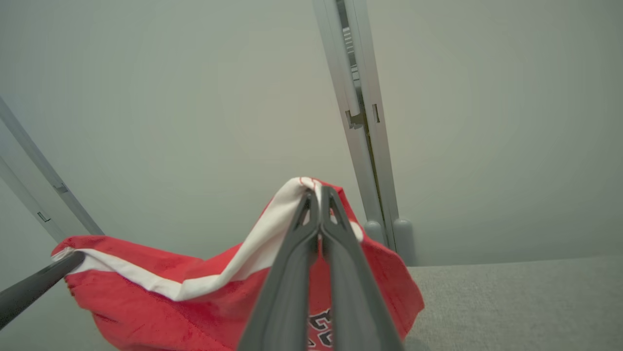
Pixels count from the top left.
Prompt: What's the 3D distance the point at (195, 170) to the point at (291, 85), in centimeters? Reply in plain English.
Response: 34.6 centimetres or so.

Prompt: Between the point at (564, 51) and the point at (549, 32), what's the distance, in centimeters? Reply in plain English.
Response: 3.7 centimetres

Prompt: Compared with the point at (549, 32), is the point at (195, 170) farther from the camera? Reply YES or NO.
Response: YES

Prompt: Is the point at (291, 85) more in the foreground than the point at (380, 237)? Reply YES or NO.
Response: YES

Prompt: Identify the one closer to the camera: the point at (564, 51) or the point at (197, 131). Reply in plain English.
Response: The closer one is the point at (564, 51).

